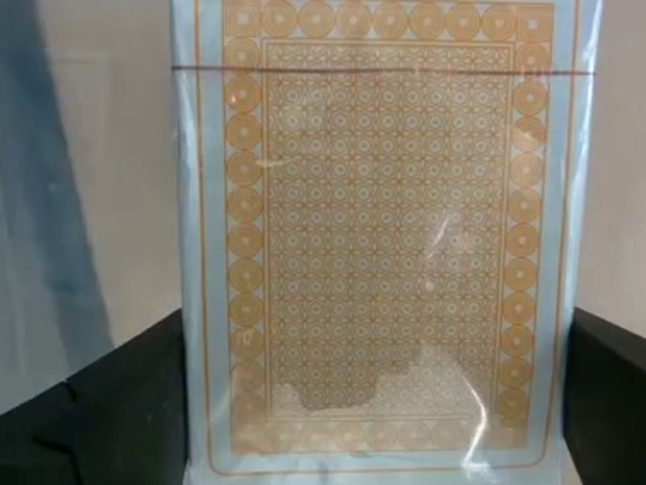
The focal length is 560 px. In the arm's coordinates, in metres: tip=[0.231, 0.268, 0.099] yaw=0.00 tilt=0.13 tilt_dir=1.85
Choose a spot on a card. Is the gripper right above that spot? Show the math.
Card: at (385, 229)
Spot straight below the gripper: (383, 336)
Error right in the picture ≈ -0.001 m
Error up in the picture ≈ 0.025 m
Picture right, in the arm's axes = (cos(yaw), sin(yaw)) = (cos(0.00), sin(0.00)) = (1.000, 0.000)
Picture up, in the arm's axes = (-sin(yaw), cos(yaw)) = (0.000, 1.000)
Move = error right × picture right + error up × picture up = -0.001 × (1.000, 0.000) + 0.025 × (0.000, 1.000) = (-0.001, 0.025) m
Target = tip + move = (0.231, 0.268) + (-0.001, 0.025) = (0.230, 0.293) m
Distance to move = √((-0.001)² + 0.025²) = 0.025 m
Lined up (within 0.02 m)? 0.025 ≥ 0.02, so no
